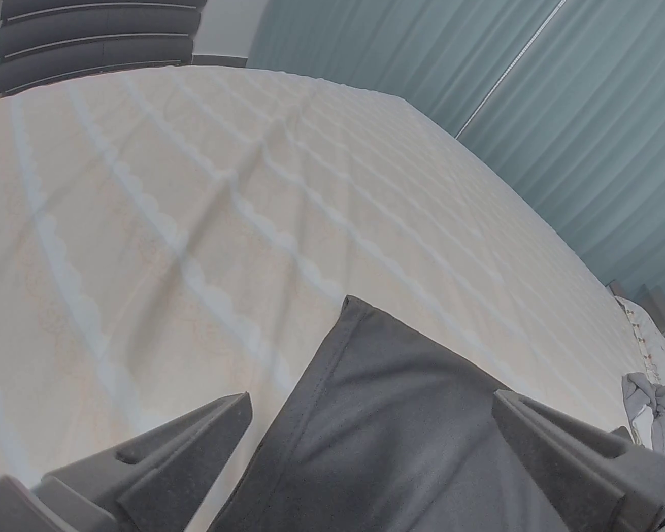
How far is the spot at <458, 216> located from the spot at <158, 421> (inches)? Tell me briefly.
distance from the spot at <458, 216> to the spot at <158, 421> is roughly 18.3 inches
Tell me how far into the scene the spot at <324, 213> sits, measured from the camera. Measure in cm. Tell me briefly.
Relative to the camera, the spot at <324, 213> sits at a depth of 27.1 centimeters.
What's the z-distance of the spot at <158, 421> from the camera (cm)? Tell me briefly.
Seen from the camera, the spot at <158, 421> lies at a depth of 11.3 centimeters.
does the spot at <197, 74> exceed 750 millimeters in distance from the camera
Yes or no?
no
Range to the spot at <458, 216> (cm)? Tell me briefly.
From the viewpoint of this photo, the spot at <458, 216> is 41.8 centimeters away.
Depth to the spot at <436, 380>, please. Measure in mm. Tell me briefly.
The spot at <436, 380> appears at a camera distance of 186 millimeters.
